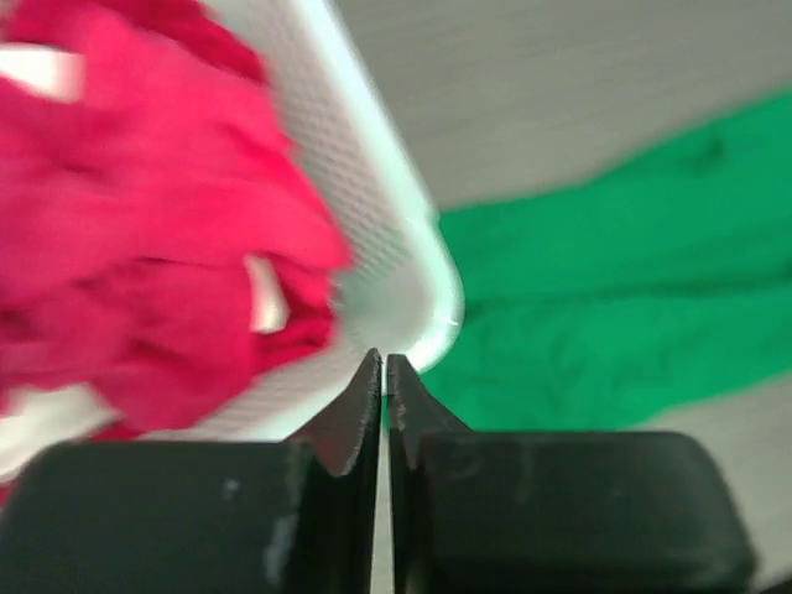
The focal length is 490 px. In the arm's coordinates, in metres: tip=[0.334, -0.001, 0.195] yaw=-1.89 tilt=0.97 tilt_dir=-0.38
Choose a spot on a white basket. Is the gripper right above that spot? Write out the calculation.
White basket: pixel (400, 303)
Going straight down, the gripper lands at: (364, 352)
Gap right in the image ≈ 0.017 m
Gap up in the image ≈ 0.027 m
Image right, in the arm's axes = (cos(yaw), sin(yaw)) = (cos(-1.89), sin(-1.89)) = (-0.314, -0.949)
Image up, in the arm's axes = (-sin(yaw), cos(yaw)) = (0.949, -0.314)
Move = gap right · image right + gap up · image up = 0.017 · (-0.314, -0.949) + 0.027 · (0.949, -0.314) = (0.020, -0.025) m
New position = tip + move = (0.334, -0.001) + (0.020, -0.025) = (0.354, -0.026) m
Length of the move = √(0.020² + (-0.025)²) = 0.032 m
Lined up (within 0.02 m)? 0.032 ≥ 0.02, so no
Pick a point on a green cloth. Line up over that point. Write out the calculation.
Green cloth: pixel (628, 293)
Going straight down, the gripper lands at: (364, 352)
Gap right in the image ≈ 0.187 m
Gap up in the image ≈ 0.040 m
Image right, in the arm's axes = (cos(yaw), sin(yaw)) = (cos(-1.89), sin(-1.89)) = (-0.314, -0.949)
Image up, in the arm's axes = (-sin(yaw), cos(yaw)) = (0.949, -0.314)
Move = gap right · image right + gap up · image up = 0.187 · (-0.314, -0.949) + 0.040 · (0.949, -0.314) = (-0.021, -0.190) m
New position = tip + move = (0.334, -0.001) + (-0.021, -0.190) = (0.313, -0.191) m
Length of the move = √((-0.021)² + (-0.190)²) = 0.191 m
Lined up before moving (within 0.02 m)? 0.191 ≥ 0.02, so no
